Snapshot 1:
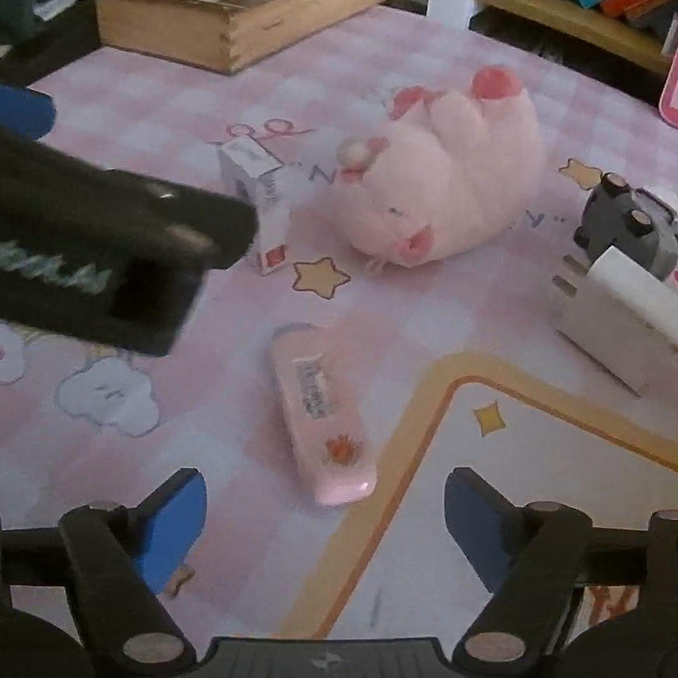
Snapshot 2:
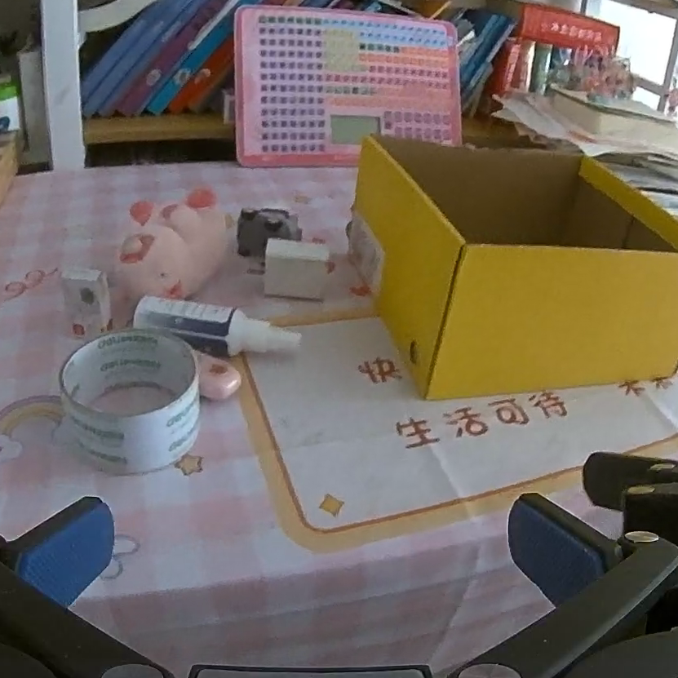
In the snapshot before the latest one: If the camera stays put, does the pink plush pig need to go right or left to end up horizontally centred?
left
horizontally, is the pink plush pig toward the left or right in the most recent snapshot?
left
